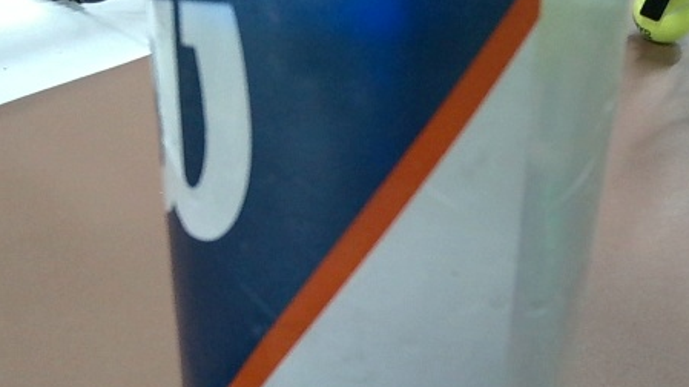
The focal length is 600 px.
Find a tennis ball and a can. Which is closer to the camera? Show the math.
Tennis ball: pixel (680, 16), depth: about 59.7 cm
Can: pixel (387, 28), depth: about 6.7 cm
Compare the depths: 6.7 < 59.7
Closer to the camera: can
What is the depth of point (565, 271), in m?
0.09
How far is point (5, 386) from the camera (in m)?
0.28
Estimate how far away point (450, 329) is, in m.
0.08
